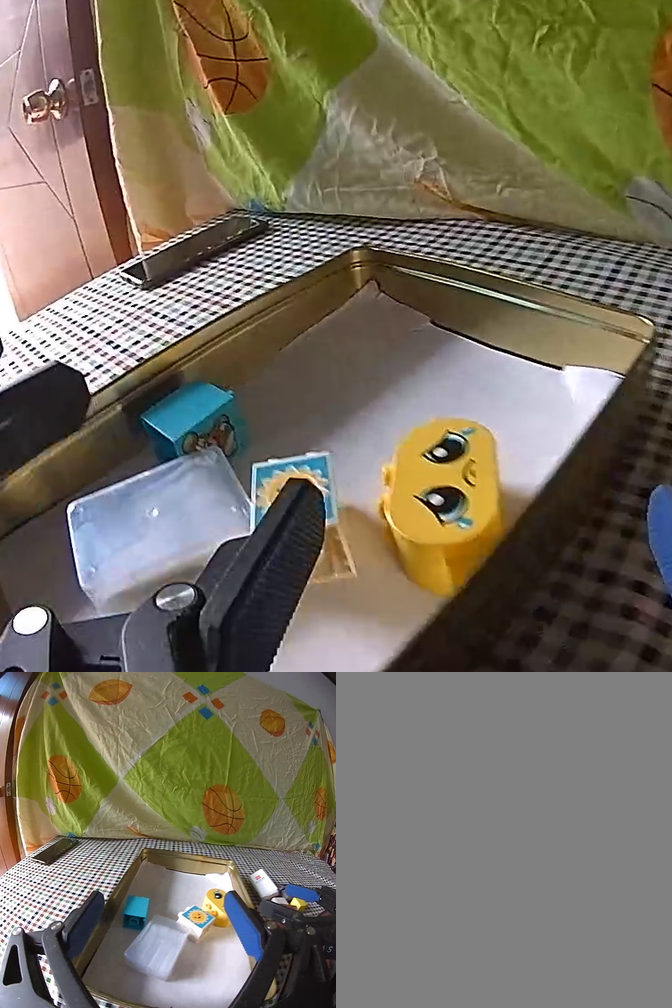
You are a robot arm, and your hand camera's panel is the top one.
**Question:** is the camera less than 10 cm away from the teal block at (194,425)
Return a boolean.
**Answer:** False

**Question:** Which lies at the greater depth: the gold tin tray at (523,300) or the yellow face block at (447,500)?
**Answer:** The gold tin tray

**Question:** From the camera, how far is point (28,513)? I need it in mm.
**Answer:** 232 mm

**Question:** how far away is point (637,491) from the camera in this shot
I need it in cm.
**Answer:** 19.8 cm

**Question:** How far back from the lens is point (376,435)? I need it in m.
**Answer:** 0.258 m

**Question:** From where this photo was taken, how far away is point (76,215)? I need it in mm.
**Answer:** 829 mm

